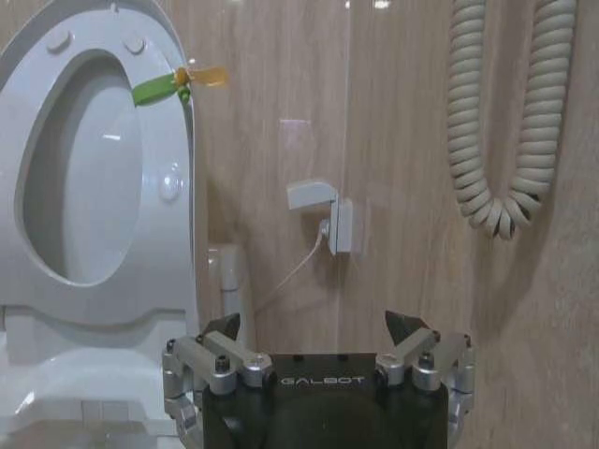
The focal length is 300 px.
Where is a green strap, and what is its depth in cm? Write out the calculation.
Location: (159, 88)
Opposite edges: (133, 97), (173, 83)
Apparent span = √((173 − 133)² + (97 − 83)²) = 42 px
Physical span ≈ 6.9 cm
Distance from the camera = focal length × physical span ÷ apparent span = 300 × 6.9 ÷ 42 = 49.3 cm
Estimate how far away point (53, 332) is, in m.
0.528
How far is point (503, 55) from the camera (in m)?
0.204
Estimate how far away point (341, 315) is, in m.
0.776
